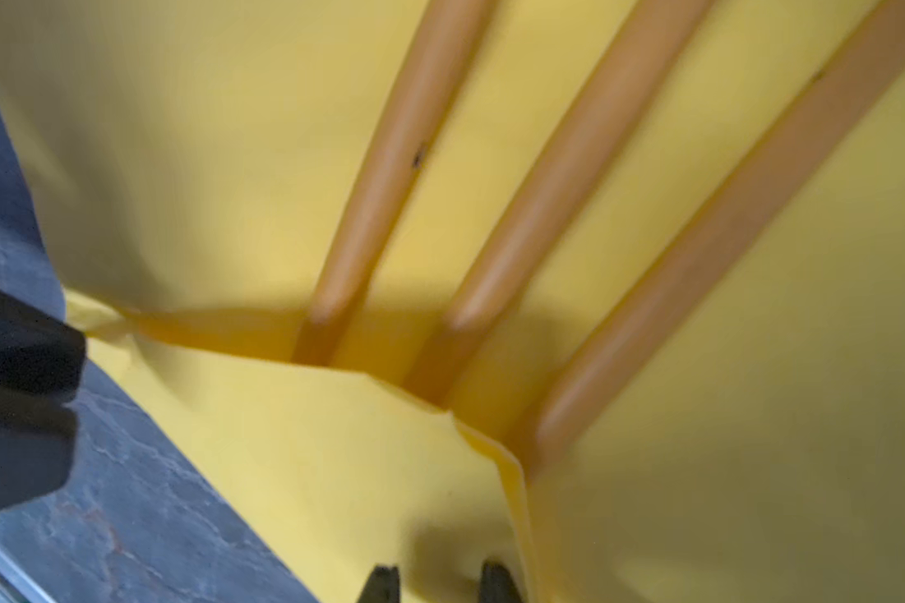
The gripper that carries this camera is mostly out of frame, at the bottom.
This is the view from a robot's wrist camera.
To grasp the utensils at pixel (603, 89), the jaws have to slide right.
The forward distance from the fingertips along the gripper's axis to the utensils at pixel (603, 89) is 18 mm.
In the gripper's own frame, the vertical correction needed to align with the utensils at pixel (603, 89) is 75 mm up.
